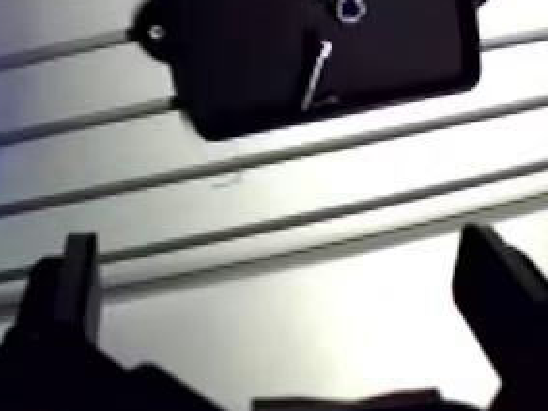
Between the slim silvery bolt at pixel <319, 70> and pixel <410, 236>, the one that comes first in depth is the slim silvery bolt at pixel <319, 70>.
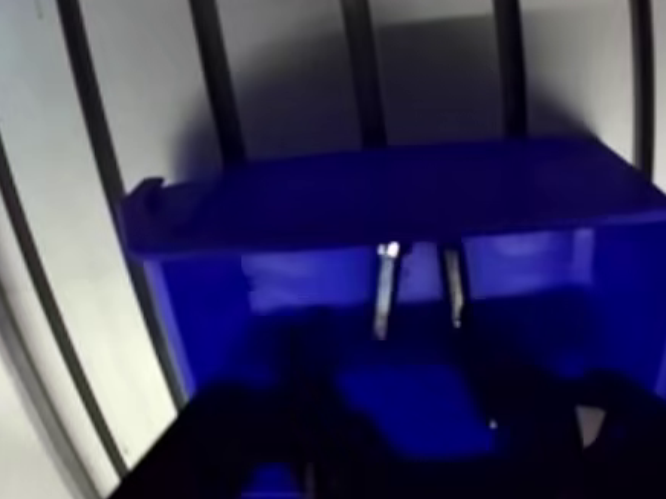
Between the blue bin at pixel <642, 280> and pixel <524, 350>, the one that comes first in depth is the blue bin at pixel <642, 280>.
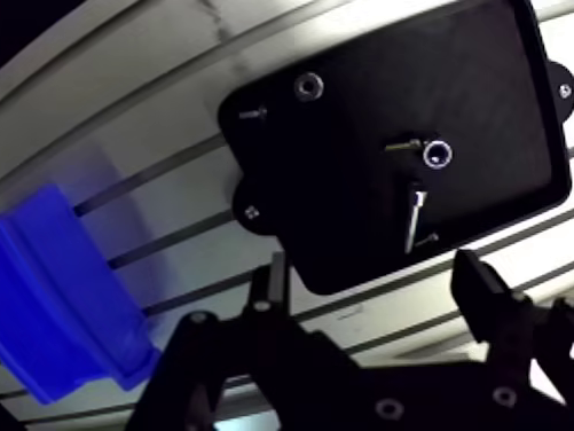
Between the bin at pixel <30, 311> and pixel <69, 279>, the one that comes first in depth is pixel <69, 279>.
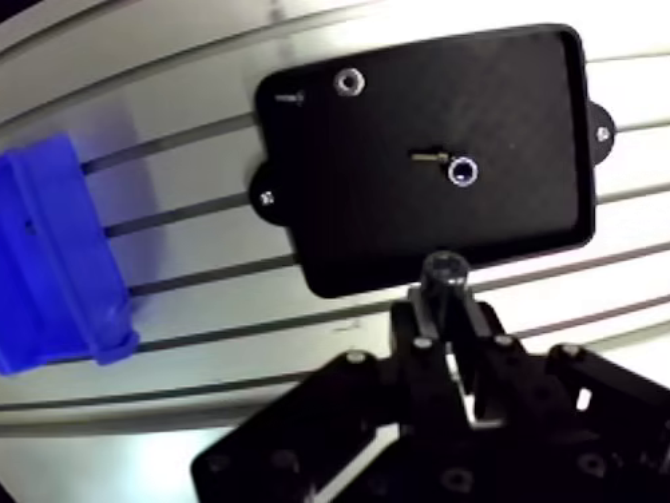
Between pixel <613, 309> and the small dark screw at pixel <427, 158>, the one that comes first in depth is the small dark screw at pixel <427, 158>.
